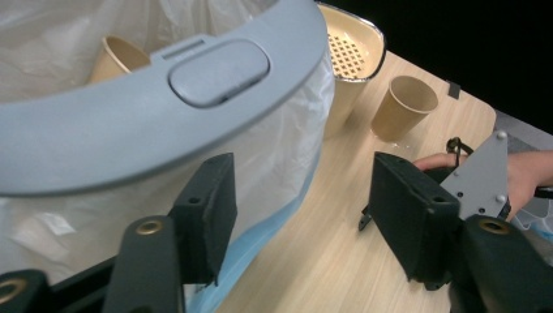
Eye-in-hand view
The camera is separated from the cup at x=399, y=114 by 15 in.
The actual length of the cup at x=399, y=114 is close to 4 in.
